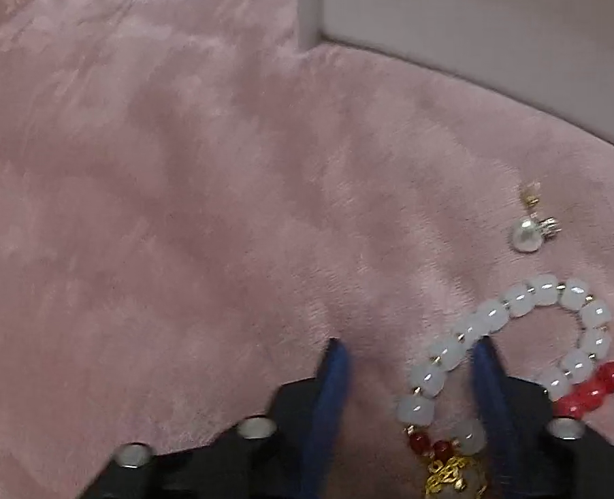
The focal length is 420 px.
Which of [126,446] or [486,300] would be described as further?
[486,300]

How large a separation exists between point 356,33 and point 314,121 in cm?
6.9

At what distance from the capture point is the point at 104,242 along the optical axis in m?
0.145

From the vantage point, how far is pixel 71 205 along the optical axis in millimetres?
157

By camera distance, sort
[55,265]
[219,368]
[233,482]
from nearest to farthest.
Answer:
[233,482] < [219,368] < [55,265]

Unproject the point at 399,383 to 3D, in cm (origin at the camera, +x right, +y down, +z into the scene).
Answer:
(2.5, 3.8, 11.1)

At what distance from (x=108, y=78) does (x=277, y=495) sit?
0.737 ft

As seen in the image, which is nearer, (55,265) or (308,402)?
(308,402)

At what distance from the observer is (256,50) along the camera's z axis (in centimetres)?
20.2

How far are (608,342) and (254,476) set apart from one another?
0.113m

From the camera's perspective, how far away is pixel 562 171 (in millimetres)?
143

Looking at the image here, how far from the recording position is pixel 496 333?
0.379ft

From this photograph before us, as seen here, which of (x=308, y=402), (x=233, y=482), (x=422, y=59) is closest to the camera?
(x=233, y=482)

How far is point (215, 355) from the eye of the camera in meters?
0.120

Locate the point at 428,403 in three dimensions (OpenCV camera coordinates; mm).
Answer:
(32, 43, 106)

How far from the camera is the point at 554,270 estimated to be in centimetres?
12.3

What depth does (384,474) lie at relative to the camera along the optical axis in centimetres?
9.9

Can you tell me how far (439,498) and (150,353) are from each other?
0.093m

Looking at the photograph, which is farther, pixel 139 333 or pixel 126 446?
pixel 139 333

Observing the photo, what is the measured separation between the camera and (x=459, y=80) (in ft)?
0.580

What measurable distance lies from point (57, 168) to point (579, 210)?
0.226 m

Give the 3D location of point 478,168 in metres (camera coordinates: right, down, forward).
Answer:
(0.064, -0.031, 0.147)

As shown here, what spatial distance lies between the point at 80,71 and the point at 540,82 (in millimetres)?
258
